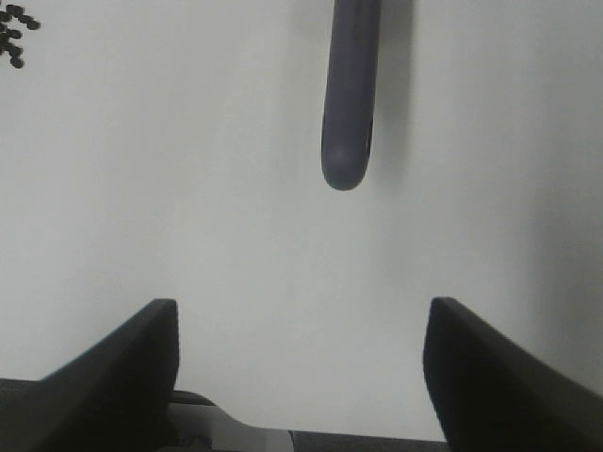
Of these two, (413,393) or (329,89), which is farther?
(413,393)

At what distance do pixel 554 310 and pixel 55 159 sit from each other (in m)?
0.417

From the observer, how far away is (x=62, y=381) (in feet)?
0.257

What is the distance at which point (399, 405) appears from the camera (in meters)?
0.368

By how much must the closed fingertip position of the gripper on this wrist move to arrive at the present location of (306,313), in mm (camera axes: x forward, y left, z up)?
(256, -4, -51)

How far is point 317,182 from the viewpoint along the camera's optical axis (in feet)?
1.251

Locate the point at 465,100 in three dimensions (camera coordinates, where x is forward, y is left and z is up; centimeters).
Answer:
(37.7, -13.1, 8.7)

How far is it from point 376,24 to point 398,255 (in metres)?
0.180

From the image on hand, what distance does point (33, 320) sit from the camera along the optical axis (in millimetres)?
390

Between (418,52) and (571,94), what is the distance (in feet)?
0.402

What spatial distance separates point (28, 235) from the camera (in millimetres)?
394

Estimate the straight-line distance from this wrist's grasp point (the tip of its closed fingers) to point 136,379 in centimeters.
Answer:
4.3

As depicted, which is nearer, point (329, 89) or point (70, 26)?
point (329, 89)

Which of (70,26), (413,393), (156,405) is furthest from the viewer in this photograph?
(70,26)

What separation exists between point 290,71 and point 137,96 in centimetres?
13.0

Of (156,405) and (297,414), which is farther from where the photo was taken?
(297,414)

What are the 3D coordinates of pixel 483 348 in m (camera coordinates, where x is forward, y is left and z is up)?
(0.091, -0.035, -0.027)

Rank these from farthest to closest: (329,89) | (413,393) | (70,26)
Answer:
(70,26), (413,393), (329,89)

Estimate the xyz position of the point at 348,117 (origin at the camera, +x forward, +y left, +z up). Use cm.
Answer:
(25.0, -2.5, 4.9)

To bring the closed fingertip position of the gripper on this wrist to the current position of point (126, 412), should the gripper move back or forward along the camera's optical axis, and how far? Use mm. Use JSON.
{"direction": "back", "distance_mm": 32}

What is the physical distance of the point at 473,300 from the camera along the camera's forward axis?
0.369 meters

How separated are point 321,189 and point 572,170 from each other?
19.4 centimetres

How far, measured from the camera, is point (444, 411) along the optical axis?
0.109 meters

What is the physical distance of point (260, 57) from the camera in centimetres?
39.1

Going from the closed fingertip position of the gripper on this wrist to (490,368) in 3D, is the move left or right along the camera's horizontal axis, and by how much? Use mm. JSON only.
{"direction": "right", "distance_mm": 34}

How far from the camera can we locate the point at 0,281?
39.3cm

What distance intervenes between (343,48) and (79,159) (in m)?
0.252
